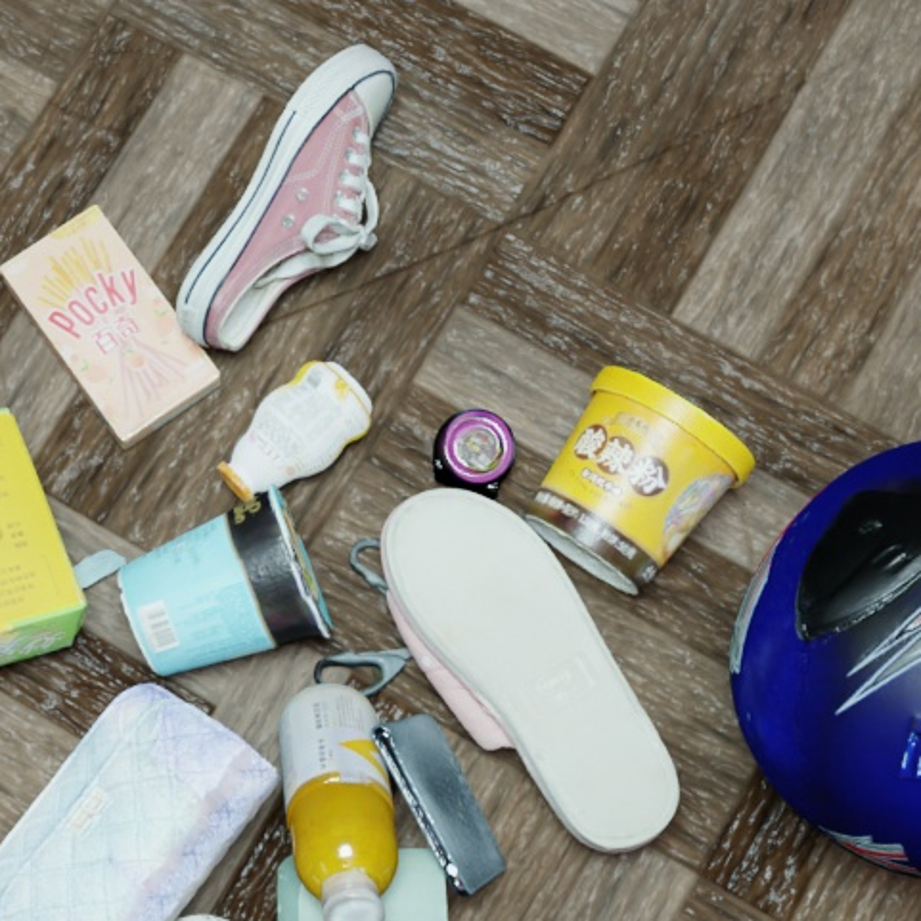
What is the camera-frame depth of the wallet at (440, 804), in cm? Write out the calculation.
Edges: (400, 720), (483, 887)
True size across the view ≈ 12.1 cm
Apparent size = √((483 − 400)² + (887 − 720)²) = 186 px
Focal length ≈ 1760 px
Distance = focal length × true size ÷ apparent size = 1760 × 12.1 ÷ 186 = 114.5 cm
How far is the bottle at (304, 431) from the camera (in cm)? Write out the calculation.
Edges: (232, 492), (355, 378)
True size across the view ≈ 11.4 cm
Apparent size = √((355 − 232)² + (492 − 378)²) = 168 px
Distance = focal length × true size ÷ apparent size = 1760 × 11.4 ÷ 168 = 119.4 cm
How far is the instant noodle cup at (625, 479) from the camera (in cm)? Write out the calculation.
Edges: (688, 400), (577, 565)
True size across the view ≈ 13.1 cm
Apparent size = √((688 − 577)² + (565 − 400)²) = 199 px
Distance = focal length × true size ÷ apparent size = 1760 × 13.1 ÷ 199 = 115.9 cm
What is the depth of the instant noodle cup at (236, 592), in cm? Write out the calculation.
Edges: (130, 629), (312, 563)
True size across the view ≈ 12.9 cm
Apparent size = √((312 − 130)² + (629 − 563)²) = 194 px
Distance = focal length × true size ÷ apparent size = 1760 × 12.9 ÷ 194 = 117.0 cm
